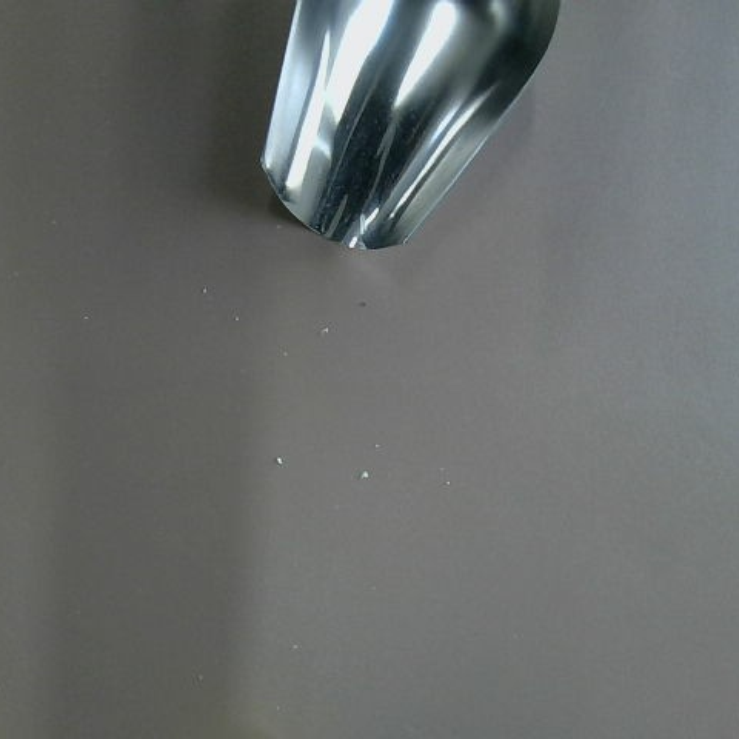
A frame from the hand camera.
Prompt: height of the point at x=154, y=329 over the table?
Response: It's 0.0 cm up.

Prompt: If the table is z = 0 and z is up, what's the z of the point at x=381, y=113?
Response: Its height is 2.1 cm.

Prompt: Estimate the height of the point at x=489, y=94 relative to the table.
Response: Its height is 2.6 cm.

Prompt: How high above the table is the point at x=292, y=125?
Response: Its height is 2.2 cm.

